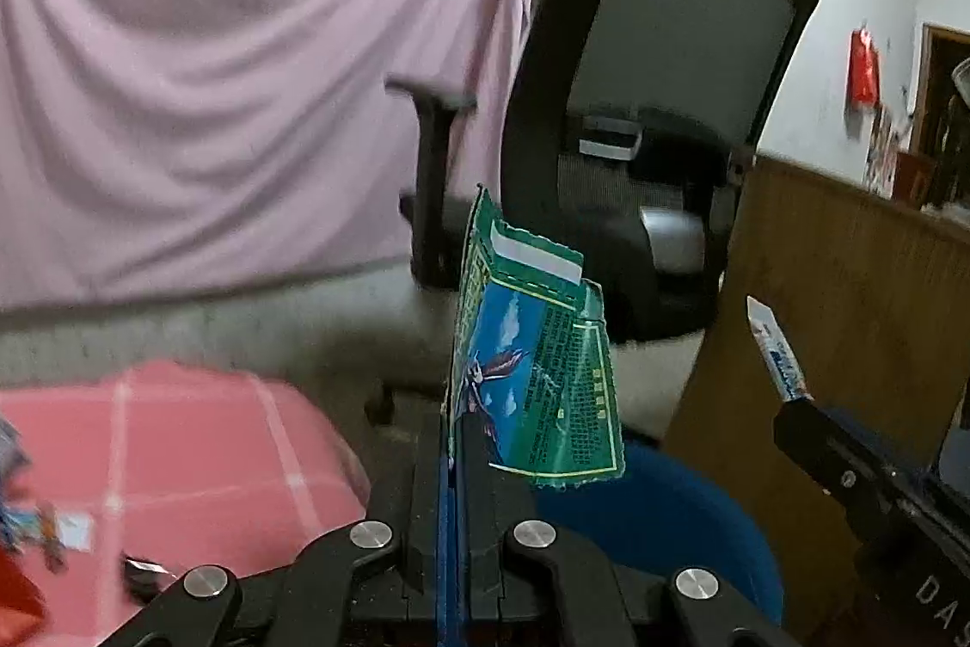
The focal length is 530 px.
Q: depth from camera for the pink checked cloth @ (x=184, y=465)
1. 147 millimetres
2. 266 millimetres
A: 2. 266 millimetres
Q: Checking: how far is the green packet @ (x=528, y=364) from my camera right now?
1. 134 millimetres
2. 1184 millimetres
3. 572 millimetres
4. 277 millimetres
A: 1. 134 millimetres
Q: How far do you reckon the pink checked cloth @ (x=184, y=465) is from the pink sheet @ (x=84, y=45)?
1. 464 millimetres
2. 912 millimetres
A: 2. 912 millimetres
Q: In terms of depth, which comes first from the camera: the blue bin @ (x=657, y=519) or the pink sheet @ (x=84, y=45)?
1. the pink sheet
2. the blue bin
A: 2. the blue bin
